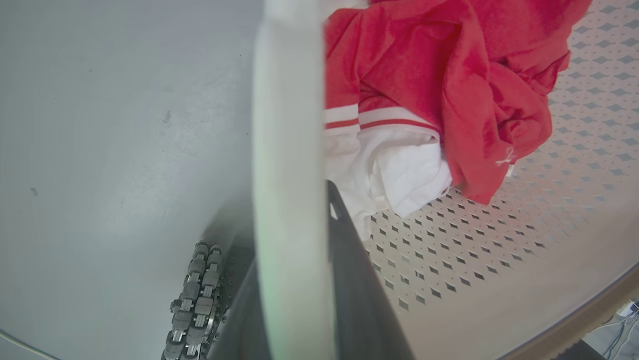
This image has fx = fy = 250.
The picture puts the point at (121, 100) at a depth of 15 inches.
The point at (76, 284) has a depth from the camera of 18 inches.
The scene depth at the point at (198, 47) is 14 inches.
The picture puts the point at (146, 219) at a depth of 17 inches.
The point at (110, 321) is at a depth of 19 inches.
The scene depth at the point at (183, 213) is 18 inches.
